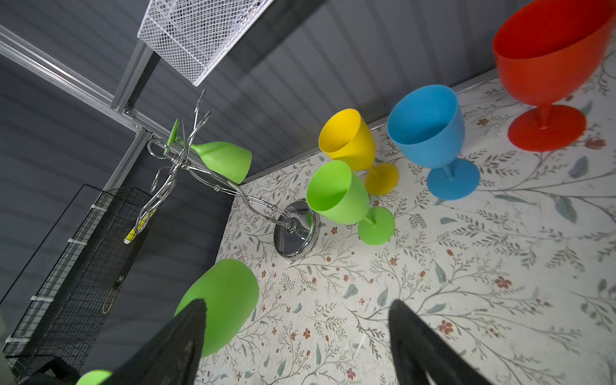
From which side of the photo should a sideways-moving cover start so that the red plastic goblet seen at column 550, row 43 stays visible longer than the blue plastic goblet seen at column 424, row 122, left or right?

left

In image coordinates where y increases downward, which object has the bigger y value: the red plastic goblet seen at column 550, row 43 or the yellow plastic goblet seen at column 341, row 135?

the yellow plastic goblet

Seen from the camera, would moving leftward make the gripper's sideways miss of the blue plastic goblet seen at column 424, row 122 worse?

yes

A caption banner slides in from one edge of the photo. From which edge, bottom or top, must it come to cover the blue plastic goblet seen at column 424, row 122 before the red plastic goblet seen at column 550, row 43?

bottom

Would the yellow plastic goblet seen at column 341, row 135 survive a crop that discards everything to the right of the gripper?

no

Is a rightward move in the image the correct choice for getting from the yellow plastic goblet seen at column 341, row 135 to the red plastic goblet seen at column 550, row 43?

yes

